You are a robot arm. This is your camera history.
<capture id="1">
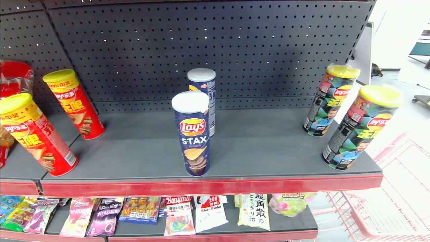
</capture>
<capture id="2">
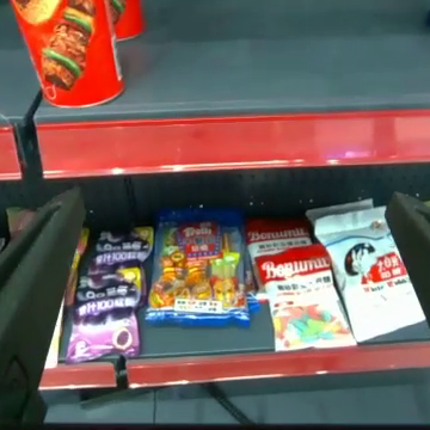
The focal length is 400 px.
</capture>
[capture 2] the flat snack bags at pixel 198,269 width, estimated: 15 centimeters
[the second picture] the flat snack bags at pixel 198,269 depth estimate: 67 centimeters
